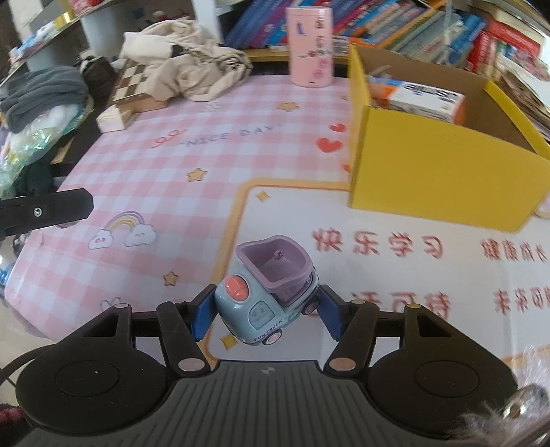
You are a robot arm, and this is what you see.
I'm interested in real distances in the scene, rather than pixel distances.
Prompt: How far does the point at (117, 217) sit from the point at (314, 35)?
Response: 16.8 inches

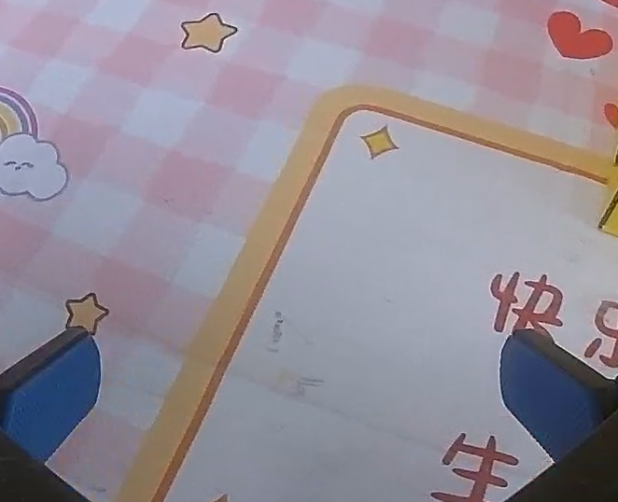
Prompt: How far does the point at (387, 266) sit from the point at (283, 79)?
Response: 3.8 inches

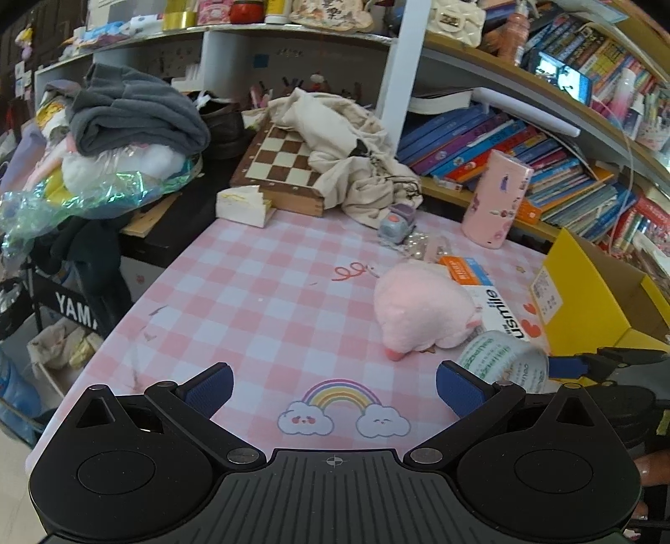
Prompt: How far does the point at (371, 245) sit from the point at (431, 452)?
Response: 15.3 inches

